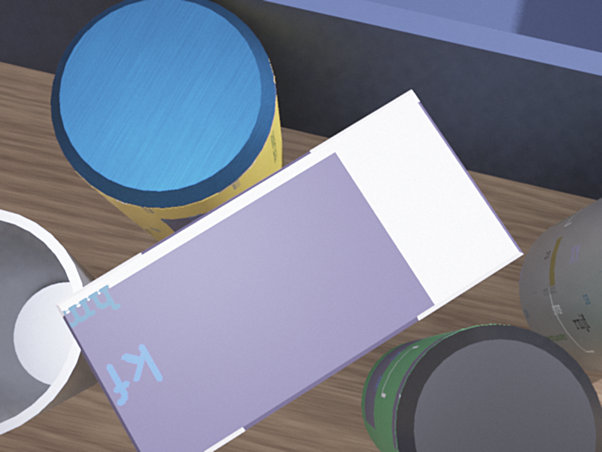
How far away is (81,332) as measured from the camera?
14.7 cm

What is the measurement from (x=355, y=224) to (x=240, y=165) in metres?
0.072

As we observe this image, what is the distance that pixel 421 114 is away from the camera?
154 millimetres

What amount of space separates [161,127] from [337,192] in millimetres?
81

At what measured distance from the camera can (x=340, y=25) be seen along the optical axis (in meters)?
0.227

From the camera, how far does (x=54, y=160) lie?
0.339 metres

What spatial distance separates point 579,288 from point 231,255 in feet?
0.484

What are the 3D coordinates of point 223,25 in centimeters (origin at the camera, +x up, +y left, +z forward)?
(5.9, 2.3, 21.9)

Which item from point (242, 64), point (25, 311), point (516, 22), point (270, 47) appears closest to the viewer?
point (242, 64)

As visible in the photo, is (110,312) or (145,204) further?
(145,204)

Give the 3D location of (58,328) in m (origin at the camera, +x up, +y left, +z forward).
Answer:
(-0.044, 0.104, 0.321)

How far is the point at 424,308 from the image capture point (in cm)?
14.7

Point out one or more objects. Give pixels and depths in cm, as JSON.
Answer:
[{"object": "box", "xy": [287, 282], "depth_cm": 14.8}]

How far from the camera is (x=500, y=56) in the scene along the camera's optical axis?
222mm

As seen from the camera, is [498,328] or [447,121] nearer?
[498,328]

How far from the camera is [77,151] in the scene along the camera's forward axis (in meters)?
0.213

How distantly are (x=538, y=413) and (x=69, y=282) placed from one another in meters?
0.211

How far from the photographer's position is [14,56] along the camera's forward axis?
334 mm
